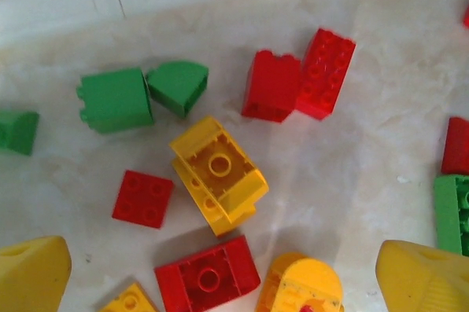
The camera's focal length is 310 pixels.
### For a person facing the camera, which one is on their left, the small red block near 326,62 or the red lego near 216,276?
the small red block

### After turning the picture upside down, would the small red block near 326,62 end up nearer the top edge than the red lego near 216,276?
no

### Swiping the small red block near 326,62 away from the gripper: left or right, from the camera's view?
right

